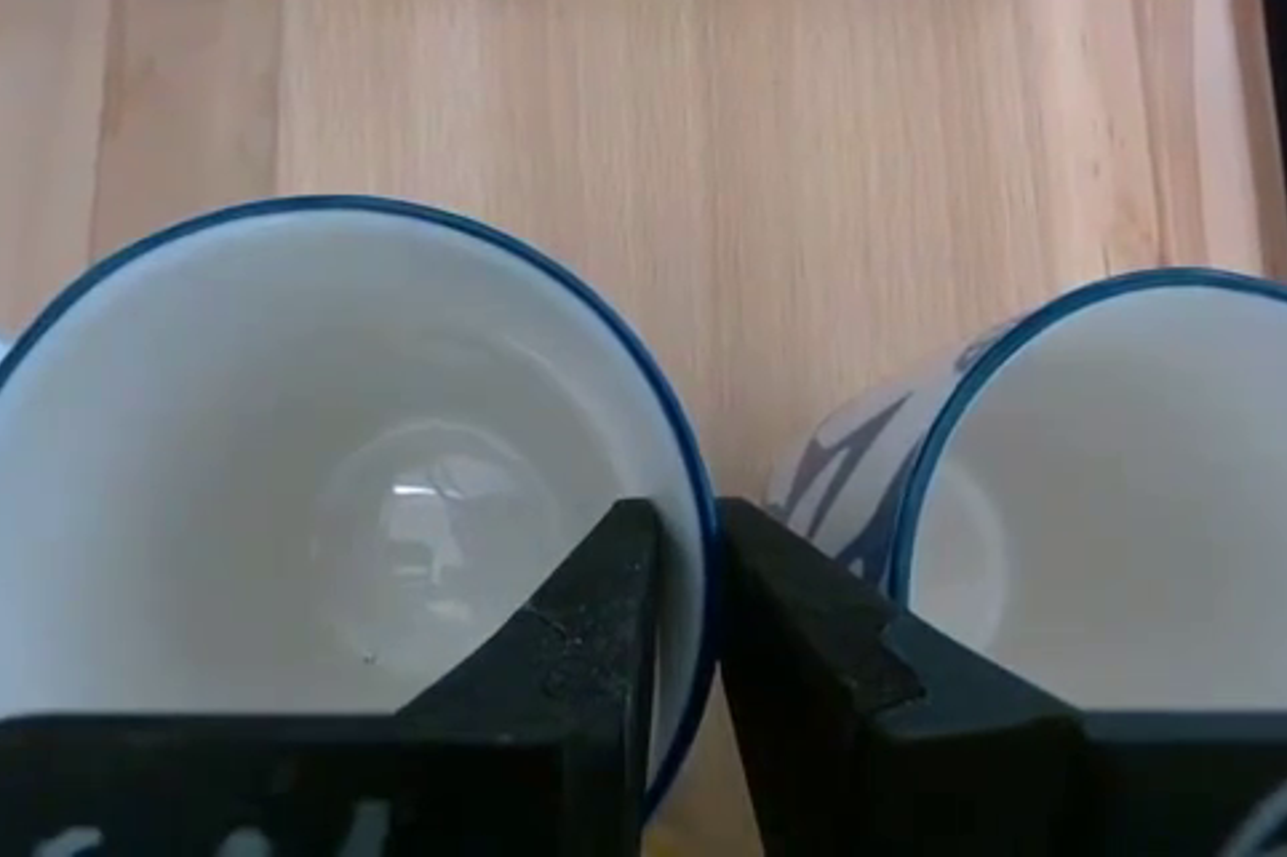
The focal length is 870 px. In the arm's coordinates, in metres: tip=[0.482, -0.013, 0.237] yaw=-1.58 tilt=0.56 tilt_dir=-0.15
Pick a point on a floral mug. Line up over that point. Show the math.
Floral mug: at (295, 511)
Spot straight below the gripper: (614, 546)
Gap right in the image ≈ -0.057 m
Gap up in the image ≈ 0.004 m
Image right, in the arm's axes = (cos(yaw), sin(yaw)) = (cos(-1.58), sin(-1.58)) = (-0.009, -1.000)
Image up, in the arm's axes = (-sin(yaw), cos(yaw)) = (1.000, -0.009)
Move = gap right · image right + gap up · image up = -0.057 · (-0.009, -1.000) + 0.004 · (1.000, -0.009) = (0.005, 0.057) m
New position = tip + move = (0.482, -0.013) + (0.005, 0.057) = (0.487, 0.044) m
Distance to move = √(0.005² + 0.057²) = 0.057 m
Lined up to begin with (within 0.02 m)? 0.057 ≥ 0.02, so no
